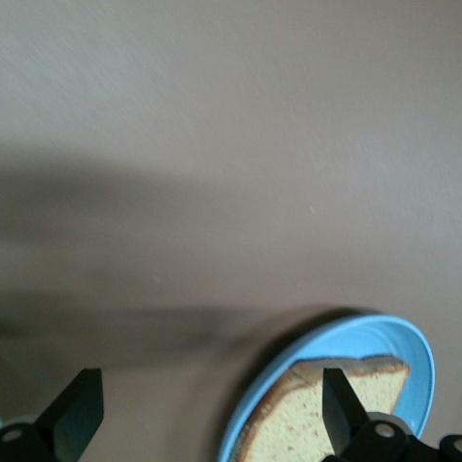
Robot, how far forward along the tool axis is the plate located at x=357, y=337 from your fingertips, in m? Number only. 0.102
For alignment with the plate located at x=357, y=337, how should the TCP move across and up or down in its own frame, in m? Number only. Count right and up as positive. (0.096, -0.020)
